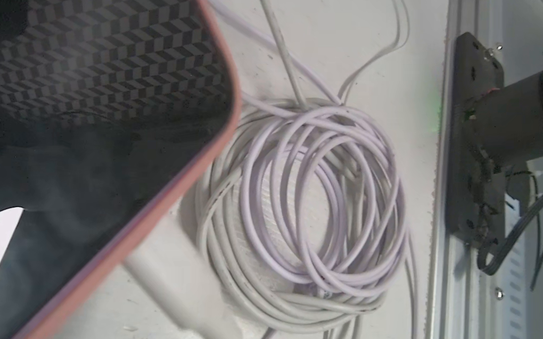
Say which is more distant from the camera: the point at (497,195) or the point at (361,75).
The point at (497,195).
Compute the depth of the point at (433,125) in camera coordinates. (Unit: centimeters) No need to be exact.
32 centimetres.
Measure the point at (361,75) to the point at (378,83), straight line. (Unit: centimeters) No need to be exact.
2 centimetres.
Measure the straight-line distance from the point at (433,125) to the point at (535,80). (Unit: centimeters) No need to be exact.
7 centimetres.
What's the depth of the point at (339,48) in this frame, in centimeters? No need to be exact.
27 centimetres.
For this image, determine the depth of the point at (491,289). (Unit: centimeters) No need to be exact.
31 centimetres.
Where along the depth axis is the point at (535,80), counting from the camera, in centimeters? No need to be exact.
29 centimetres.
